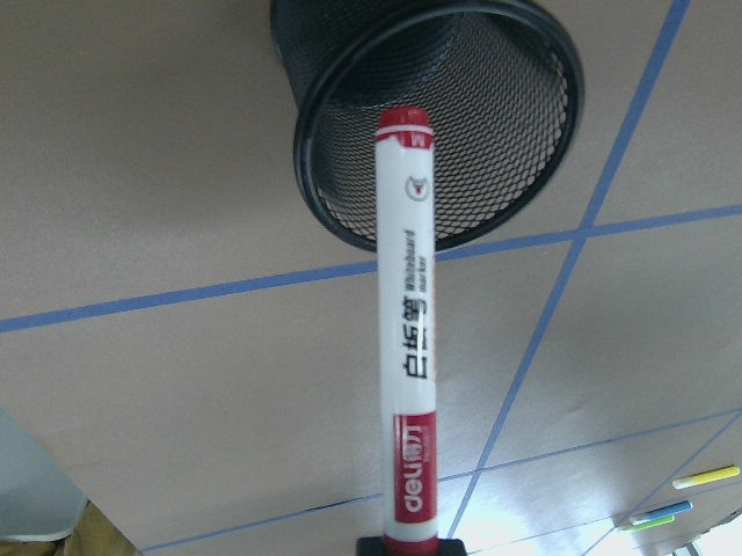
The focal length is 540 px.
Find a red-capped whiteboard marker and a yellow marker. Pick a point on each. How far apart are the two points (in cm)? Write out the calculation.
Red-capped whiteboard marker: at (406, 213), depth ≈ 13.0 cm
Yellow marker: at (730, 472), depth ≈ 95.0 cm
Offset across the image ≈ 72.5 cm
Depth offset = 95.0 - 13.0 = 82.0 cm
Distance = √(offset across the image² + depth offset²) = √(72.5² + 82.0²) = 109.5 cm
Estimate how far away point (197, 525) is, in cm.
61.9
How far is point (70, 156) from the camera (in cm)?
25.5
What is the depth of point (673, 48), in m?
0.283
